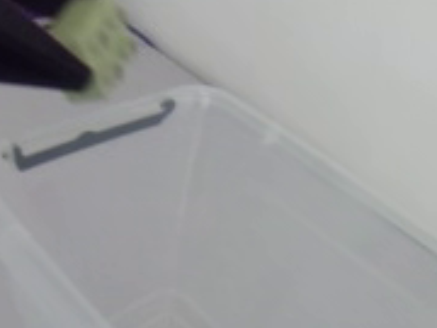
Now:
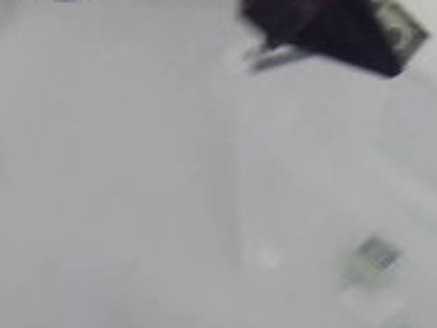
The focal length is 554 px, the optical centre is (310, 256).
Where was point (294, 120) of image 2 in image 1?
[18, 248]
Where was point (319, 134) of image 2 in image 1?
[38, 269]
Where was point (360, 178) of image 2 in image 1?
[76, 325]
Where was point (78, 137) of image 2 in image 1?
out of view
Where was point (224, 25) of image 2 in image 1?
hidden
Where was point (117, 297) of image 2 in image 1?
out of view
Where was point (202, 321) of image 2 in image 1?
out of view
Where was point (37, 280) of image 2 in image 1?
out of view
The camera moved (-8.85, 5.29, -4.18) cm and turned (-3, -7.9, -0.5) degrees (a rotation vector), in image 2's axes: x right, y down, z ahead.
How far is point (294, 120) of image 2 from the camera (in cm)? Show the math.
Same point in image 1: (18, 248)
Lens distortion: too large to triangulate
Depth ≈ 27.5 cm
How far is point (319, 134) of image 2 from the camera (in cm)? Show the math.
Same point in image 1: (38, 269)
Lens distortion: too large to triangulate
Depth ≈ 26.9 cm
